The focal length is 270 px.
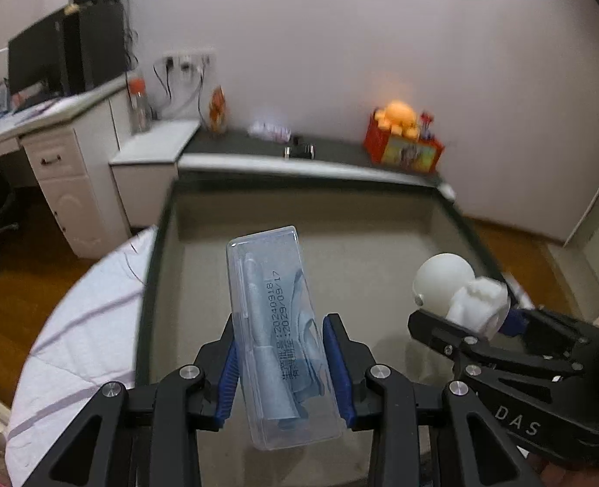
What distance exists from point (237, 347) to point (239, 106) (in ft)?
4.06

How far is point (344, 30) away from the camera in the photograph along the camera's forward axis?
0.86m

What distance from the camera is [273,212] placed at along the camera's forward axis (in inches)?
9.94

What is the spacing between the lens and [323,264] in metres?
0.24

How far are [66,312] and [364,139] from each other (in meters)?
1.32

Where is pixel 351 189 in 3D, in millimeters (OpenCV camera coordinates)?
(52, -54, 258)

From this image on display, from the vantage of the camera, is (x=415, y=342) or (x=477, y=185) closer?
(x=415, y=342)

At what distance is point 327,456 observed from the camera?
0.418 feet

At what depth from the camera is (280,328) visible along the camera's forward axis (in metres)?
0.10

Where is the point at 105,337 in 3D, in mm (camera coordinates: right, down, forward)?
(-148, 71, 156)

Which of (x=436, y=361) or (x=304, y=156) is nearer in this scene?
(x=436, y=361)

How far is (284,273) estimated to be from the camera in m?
0.11

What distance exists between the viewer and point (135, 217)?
104.5 cm

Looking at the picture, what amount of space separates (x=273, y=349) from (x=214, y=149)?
105.4cm

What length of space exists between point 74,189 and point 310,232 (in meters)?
0.98

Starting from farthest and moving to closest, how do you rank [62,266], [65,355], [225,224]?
[62,266]
[225,224]
[65,355]

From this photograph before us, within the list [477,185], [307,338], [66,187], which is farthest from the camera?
[477,185]

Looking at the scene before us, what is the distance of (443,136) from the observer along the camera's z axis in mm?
1229

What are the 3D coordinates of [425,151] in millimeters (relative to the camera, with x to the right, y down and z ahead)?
(574, -418, 1067)

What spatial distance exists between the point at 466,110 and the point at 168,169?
1479 mm

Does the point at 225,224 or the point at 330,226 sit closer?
the point at 225,224

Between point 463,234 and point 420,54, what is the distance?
1180 mm

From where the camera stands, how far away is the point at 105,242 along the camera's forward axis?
940mm
